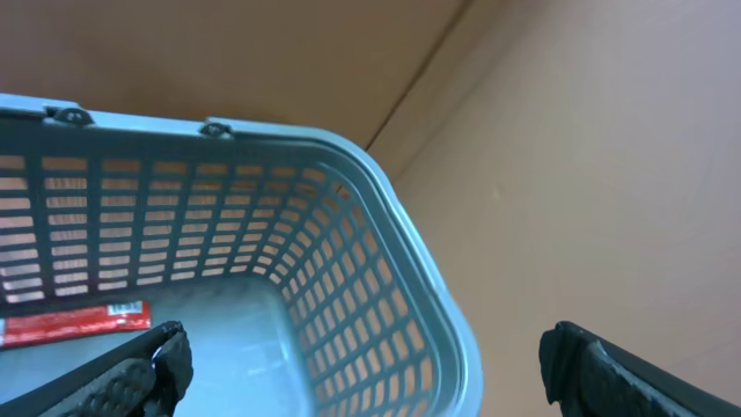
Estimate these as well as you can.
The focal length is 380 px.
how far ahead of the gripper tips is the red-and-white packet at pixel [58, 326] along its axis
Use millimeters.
Approximately 217mm
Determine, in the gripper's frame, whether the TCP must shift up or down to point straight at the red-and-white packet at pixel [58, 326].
Down
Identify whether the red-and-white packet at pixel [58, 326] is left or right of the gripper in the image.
Left
